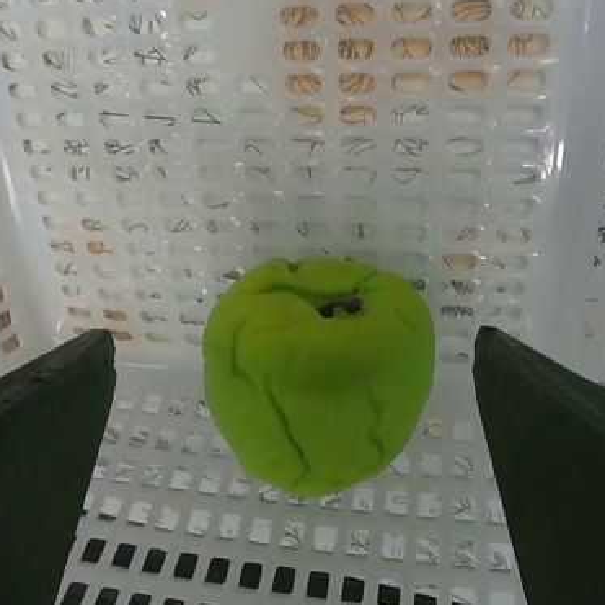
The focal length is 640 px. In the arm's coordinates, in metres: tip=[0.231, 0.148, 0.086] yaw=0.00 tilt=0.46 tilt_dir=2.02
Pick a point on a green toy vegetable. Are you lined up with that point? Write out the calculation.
Green toy vegetable: at (318, 344)
Spot straight below the gripper: (318, 285)
Error right in the image ~ 0.003 m
Error up in the image ~ -0.007 m
Image right, in the arm's axes = (cos(yaw), sin(yaw)) = (cos(0.00), sin(0.00)) = (1.000, 0.000)
Image up, in the arm's axes = (-sin(yaw), cos(yaw)) = (0.000, 1.000)
Move = error right * image right + error up * image up = 0.003 * (1.000, 0.000) + (-0.007) * (0.000, 1.000) = (0.003, -0.007) m
Target = tip + move = (0.231, 0.148) + (0.003, -0.007) = (0.234, 0.141) m
Length of the move = sqrt(0.003**2 + (-0.007)**2) = 0.008 m
Lined up (within 0.02 m)? 0.008 < 0.02, so yes
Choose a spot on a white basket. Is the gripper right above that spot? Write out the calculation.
White basket: at (79, 92)
Spot straight below the gripper: (318, 285)
Error right in the image ~ -0.087 m
Error up in the image ~ 0.042 m
Image right, in the arm's axes = (cos(yaw), sin(yaw)) = (cos(0.00), sin(0.00)) = (1.000, 0.000)
Image up, in the arm's axes = (-sin(yaw), cos(yaw)) = (0.000, 1.000)
Move = error right * image right + error up * image up = -0.087 * (1.000, 0.000) + 0.042 * (0.000, 1.000) = (-0.087, 0.042) m
Target = tip + move = (0.231, 0.148) + (-0.087, 0.042) = (0.144, 0.190) m
Length of the move = sqrt((-0.087)**2 + 0.042**2) = 0.097 m
Lined up (within 0.02 m)? 0.097 >= 0.02, so no
